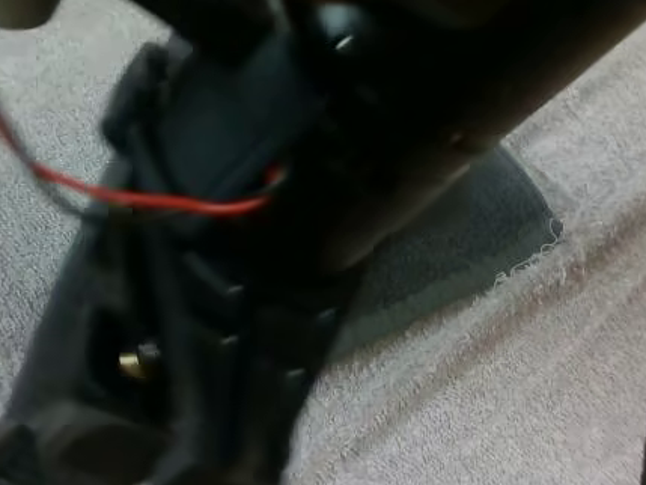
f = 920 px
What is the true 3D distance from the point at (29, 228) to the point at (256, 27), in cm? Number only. 24
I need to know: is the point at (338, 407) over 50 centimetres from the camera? no
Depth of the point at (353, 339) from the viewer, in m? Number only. 0.40
